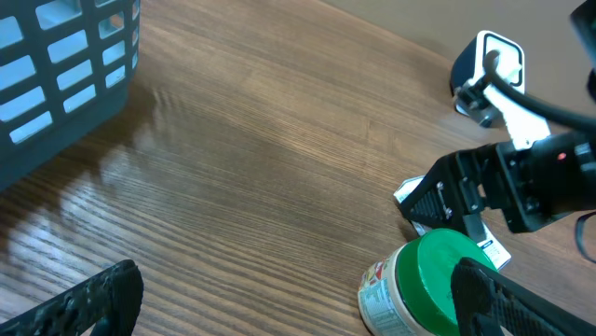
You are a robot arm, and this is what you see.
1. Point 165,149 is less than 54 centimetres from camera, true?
yep
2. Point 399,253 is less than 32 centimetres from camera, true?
yep
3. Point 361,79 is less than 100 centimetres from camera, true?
yep
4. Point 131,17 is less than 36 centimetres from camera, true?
yep
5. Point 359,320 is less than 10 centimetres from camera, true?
nope
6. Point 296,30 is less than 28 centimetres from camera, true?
nope
